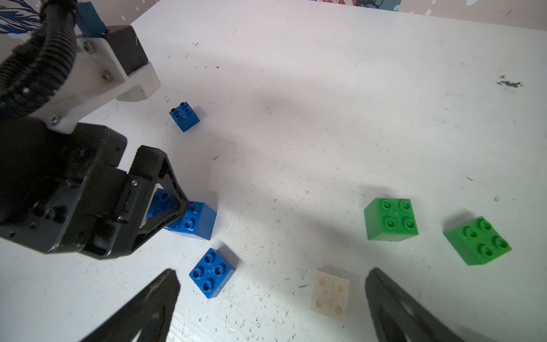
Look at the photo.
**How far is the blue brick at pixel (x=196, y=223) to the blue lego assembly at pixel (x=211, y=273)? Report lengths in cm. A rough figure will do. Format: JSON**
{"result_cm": 5}

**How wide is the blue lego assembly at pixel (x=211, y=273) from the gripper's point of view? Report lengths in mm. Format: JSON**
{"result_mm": 35}

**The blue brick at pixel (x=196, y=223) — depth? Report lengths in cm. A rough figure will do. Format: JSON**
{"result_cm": 20}

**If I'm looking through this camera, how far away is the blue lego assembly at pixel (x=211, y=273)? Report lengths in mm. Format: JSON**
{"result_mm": 194}

